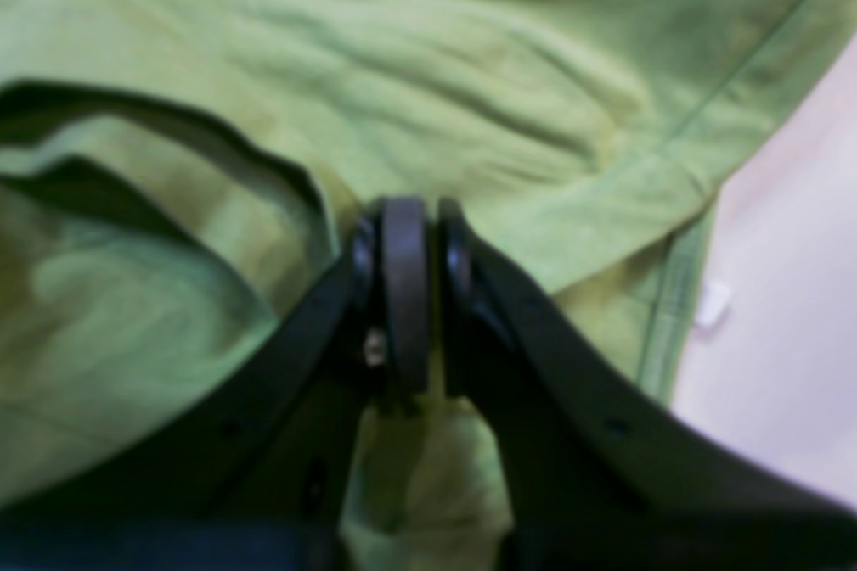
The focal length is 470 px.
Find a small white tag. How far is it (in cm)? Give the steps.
Location: (716, 293)
Edges: (707, 329), (719, 282)
Apparent span = √((719 - 707)² + (329 - 282)²) = 49 px
Physical span ≈ 1.4 cm
Distance from the camera = focal length × physical span / apparent span = 470 × 1.4 / 49 = 13.4 cm
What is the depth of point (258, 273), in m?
0.11
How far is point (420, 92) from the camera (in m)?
0.11
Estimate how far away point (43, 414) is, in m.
0.11
